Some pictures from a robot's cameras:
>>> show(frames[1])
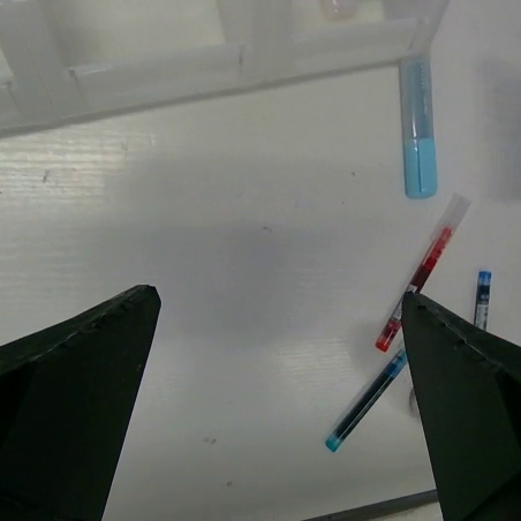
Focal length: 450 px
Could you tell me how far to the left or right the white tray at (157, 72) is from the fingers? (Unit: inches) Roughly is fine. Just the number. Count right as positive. -3
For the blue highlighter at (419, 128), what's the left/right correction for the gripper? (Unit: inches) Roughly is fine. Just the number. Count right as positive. 4
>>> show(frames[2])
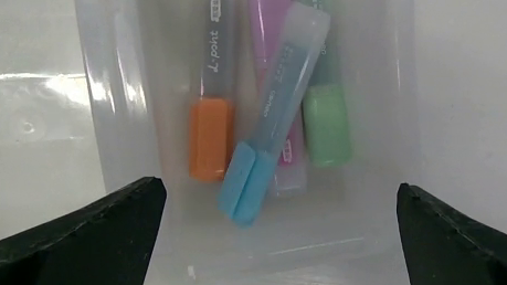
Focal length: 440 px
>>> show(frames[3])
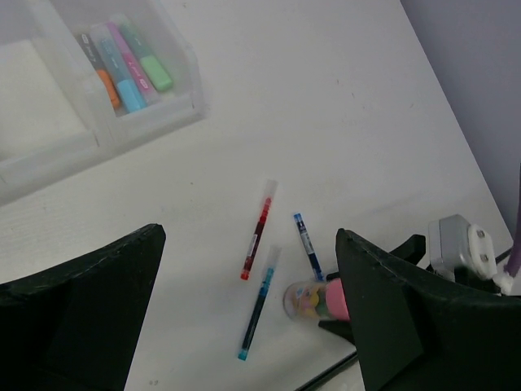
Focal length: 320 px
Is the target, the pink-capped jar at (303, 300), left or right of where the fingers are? right
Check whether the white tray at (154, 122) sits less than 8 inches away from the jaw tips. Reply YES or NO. NO
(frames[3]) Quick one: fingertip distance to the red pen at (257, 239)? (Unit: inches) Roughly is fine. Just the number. 10
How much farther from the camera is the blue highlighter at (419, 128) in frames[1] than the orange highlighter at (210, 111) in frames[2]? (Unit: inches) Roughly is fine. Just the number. 4
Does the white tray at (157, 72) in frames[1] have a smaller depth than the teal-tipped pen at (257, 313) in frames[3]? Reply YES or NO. YES
